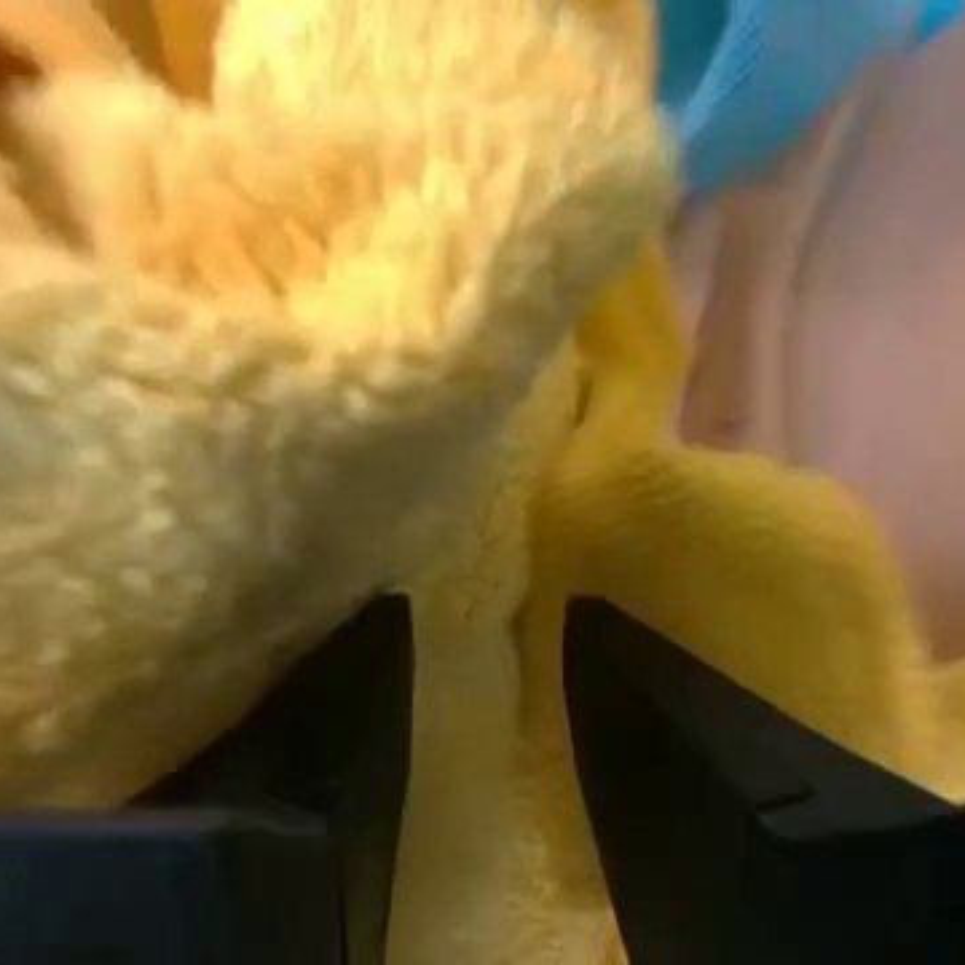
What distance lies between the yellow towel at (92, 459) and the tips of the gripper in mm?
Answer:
57
